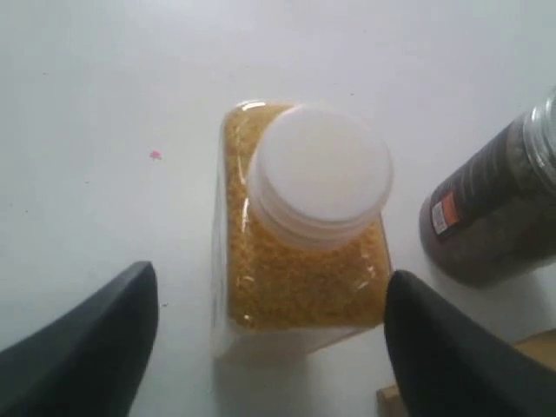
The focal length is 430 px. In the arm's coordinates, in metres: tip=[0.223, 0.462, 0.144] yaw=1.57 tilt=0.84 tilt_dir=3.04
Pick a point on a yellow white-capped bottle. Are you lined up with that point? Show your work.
Yellow white-capped bottle: pixel (301, 261)
Going straight down, the gripper lands at: (274, 304)
Offset right in the image ≈ 0.008 m
Offset up in the image ≈ 0.012 m
Image right, in the arm's axes = (cos(yaw), sin(yaw)) = (cos(1.57), sin(1.57)) = (0.001, 1.000)
Image up, in the arm's axes = (-sin(yaw), cos(yaw)) = (-1.000, 0.001)
Move = offset right * image right + offset up * image up = 0.008 * (0.001, 1.000) + 0.012 * (-1.000, 0.001) = (-0.012, 0.008) m
Goal = tip + move = (0.223, 0.462) + (-0.012, 0.008) = (0.211, 0.470) m
Length of the move = sqrt((-0.012)^2 + 0.008^2) = 0.014 m
Lined up (within 0.02 m)? 0.014 < 0.02, so yes
